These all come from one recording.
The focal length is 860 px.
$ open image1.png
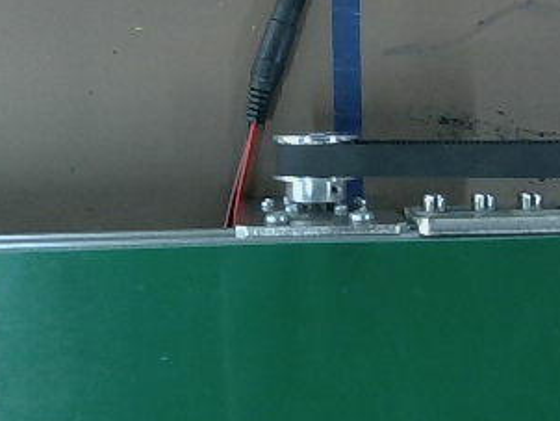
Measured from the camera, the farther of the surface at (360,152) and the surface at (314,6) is the surface at (314,6).
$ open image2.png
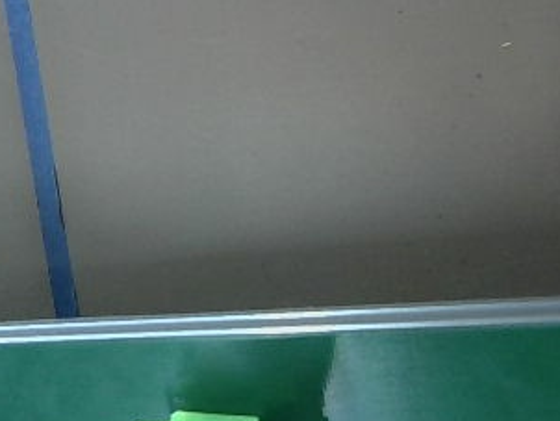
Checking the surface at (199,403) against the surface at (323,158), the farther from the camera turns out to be the surface at (323,158).
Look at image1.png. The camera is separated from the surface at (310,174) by 264 millimetres.
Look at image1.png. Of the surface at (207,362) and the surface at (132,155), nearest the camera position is the surface at (207,362).
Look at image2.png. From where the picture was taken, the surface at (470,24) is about 256 millimetres away.
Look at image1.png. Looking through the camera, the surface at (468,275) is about 249 millimetres away.
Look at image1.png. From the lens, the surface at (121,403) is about 252 millimetres away.
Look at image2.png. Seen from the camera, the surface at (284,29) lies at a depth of 277 millimetres.
